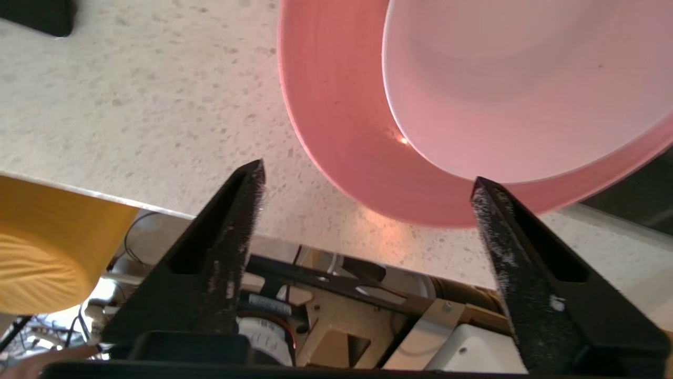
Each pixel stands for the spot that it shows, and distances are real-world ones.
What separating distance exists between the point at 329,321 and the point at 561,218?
224 mm

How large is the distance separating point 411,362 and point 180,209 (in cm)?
30.0

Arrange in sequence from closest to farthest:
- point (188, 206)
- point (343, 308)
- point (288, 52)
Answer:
point (288, 52) < point (188, 206) < point (343, 308)

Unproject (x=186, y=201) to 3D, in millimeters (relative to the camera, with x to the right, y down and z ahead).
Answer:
(-99, 5, 223)

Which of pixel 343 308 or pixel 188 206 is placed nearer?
pixel 188 206

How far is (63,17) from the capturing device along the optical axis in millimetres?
154

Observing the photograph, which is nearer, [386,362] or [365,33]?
[365,33]

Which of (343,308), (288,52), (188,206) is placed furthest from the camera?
(343,308)

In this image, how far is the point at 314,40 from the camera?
0.158m

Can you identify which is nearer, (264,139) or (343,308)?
(264,139)

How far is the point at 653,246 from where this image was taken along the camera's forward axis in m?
0.307

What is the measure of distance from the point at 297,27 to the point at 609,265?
355 mm

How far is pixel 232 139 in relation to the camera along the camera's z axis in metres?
0.203

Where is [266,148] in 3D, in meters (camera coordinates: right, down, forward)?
(-0.043, -0.028, 0.208)

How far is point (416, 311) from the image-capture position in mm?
350

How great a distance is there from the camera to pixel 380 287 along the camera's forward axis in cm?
33.2

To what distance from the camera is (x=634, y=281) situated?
1.126 feet

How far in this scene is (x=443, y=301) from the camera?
35.0 centimetres

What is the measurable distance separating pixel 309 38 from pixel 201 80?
65mm

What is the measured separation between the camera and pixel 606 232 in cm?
28.8

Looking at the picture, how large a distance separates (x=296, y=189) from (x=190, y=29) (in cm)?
10.9

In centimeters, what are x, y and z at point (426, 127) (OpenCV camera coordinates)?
(4.6, -3.5, 17.8)

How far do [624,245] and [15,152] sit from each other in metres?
0.461
